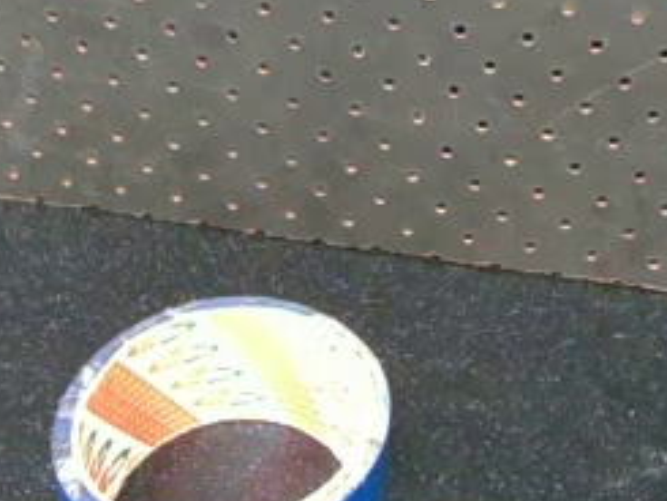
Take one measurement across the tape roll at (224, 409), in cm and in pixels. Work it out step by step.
Real span: about 8.1 cm
Edge pixels: (55, 469), (382, 469)
Span in the image = 382 - 55 = 327 px
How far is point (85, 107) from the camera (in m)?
0.386
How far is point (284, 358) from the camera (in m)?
0.278
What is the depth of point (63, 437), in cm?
22.2
